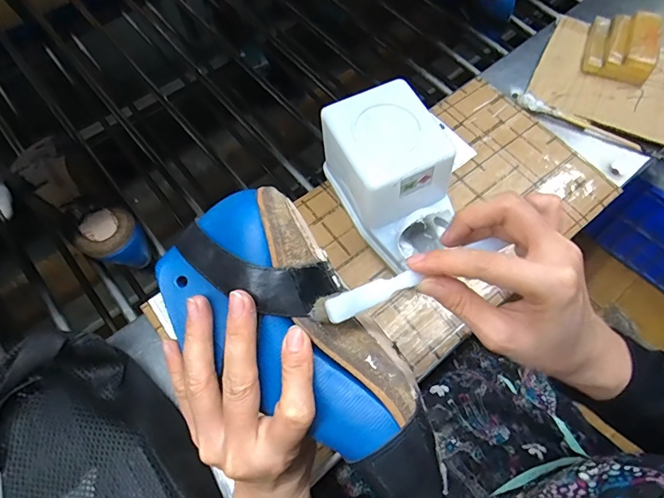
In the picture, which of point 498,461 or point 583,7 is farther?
point 583,7

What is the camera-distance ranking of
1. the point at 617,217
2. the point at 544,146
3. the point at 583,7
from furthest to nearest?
1. the point at 617,217
2. the point at 583,7
3. the point at 544,146

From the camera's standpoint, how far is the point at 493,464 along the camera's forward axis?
1.240 feet

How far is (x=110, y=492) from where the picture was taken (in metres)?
0.326

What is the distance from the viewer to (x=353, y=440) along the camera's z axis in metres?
0.226

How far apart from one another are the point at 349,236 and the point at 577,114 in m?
0.342

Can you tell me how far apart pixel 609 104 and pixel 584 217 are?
179mm

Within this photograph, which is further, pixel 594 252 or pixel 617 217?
pixel 594 252

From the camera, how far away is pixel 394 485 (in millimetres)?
221

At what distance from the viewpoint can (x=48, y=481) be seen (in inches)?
13.26

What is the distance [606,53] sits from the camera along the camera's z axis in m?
0.555

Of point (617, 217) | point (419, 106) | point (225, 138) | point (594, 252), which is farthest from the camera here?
point (594, 252)

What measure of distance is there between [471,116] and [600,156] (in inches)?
6.88

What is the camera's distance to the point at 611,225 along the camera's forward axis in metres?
1.221

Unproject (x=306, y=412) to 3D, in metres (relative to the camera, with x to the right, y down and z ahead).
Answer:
(-0.012, 0.079, 0.212)

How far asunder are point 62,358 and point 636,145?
66.4 centimetres

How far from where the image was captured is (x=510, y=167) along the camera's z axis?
50.8 cm

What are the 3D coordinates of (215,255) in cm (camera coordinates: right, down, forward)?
(-6.2, 0.3, 24.2)

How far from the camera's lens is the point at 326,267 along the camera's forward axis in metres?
0.252

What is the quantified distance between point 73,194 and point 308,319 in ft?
1.381

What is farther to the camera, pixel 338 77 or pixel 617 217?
pixel 617 217

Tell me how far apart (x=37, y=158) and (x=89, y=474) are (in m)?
0.389

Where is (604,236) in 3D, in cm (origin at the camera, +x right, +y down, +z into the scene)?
(83.3, -3.7, 127.2)
